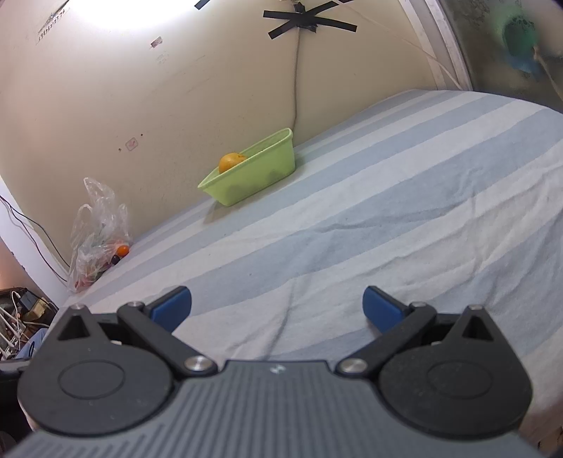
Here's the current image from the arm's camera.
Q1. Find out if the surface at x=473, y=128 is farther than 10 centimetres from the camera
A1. yes

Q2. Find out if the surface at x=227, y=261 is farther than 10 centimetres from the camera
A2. yes

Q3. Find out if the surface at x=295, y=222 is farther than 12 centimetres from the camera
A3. yes

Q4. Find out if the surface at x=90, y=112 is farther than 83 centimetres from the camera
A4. no

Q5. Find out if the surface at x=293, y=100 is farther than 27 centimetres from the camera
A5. yes

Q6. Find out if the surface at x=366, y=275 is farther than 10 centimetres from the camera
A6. yes

